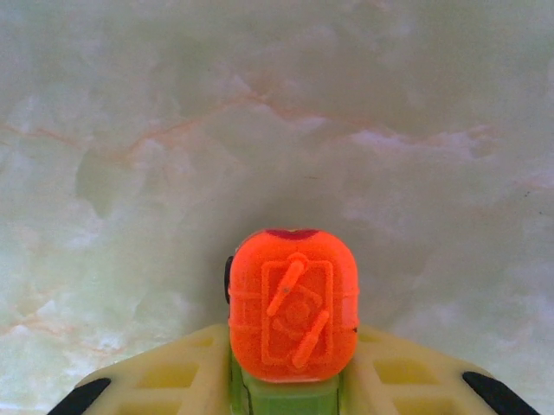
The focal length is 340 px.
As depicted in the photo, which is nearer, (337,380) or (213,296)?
(337,380)

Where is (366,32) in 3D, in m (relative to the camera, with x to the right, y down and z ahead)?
(0.026, -0.053, 0.101)

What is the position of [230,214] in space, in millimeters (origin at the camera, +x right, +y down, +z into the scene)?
(-14, 2, 99)

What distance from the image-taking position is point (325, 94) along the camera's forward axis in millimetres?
100

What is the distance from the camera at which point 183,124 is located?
10.0 centimetres

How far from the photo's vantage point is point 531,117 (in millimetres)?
98

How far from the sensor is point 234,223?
0.324 ft

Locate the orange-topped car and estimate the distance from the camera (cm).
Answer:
[293,316], 6.2 cm

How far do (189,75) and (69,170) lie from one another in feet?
0.15

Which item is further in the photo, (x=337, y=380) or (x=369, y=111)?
(x=369, y=111)

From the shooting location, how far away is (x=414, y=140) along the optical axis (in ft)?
0.32

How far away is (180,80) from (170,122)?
0.043ft

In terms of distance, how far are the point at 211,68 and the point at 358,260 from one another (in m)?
0.07

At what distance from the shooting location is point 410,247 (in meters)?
0.10

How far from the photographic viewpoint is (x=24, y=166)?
0.10m

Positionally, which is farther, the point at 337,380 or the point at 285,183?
the point at 285,183

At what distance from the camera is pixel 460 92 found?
9.9cm
